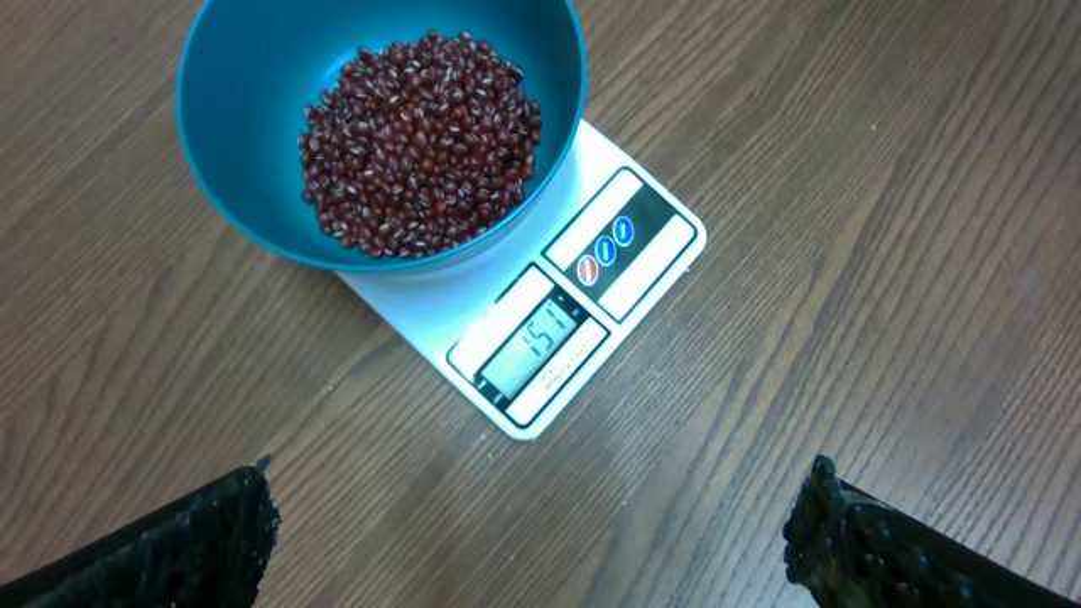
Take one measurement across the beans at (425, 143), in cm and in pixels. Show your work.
Real size: about 12.0 cm
Edge pixels: (301, 152), (539, 136)
Apparent size = sqrt((539 - 301)^2 + (152 - 136)^2) = 239 px
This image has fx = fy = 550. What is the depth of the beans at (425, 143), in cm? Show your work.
Depth = focal length * real size / apparent size = 550 * 12.0 / 239 = 27.6 cm
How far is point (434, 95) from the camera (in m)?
0.261
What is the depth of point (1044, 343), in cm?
29.3
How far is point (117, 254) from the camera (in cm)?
31.4
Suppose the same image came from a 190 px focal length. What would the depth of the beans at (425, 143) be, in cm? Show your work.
Depth = focal length * real size / apparent size = 190 * 12.0 / 239 = 9.5 cm
